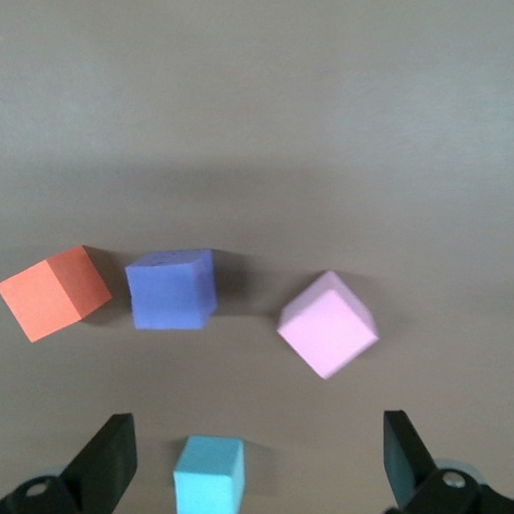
Am I supposed to move up or down in my camera frame to point at the light blue block located at (210, 479)? Tell me briefly.
Answer:
Down, toward the light blue block located at (210, 479).
Distance and direction, both horizontal and vertical, from the gripper's aim to the orange block located at (51, 291)? Tell me briefly.
Answer:
Correction is 199 mm left and 10 mm up.
Does reaching the light blue block located at (210, 479) mean moving the hand left or right? Tell me briefly.
Answer:
Left, I think.
how far forward must the claw go to be level with the orange block located at (51, 291)
Tell me briefly.
Answer:
Around 216 mm forward.
Ignoring left-right and up-down, how far ahead of the fingers along the gripper's pointing direction is the light blue block located at (210, 479)? Tell me briefly.
Answer:
Looks like 229 mm.
